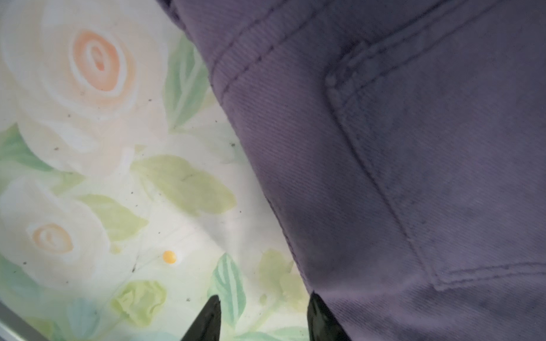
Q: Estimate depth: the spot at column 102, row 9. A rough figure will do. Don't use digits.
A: nine centimetres
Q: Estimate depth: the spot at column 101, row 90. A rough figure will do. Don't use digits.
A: nine centimetres
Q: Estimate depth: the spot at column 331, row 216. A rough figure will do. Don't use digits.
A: ten centimetres
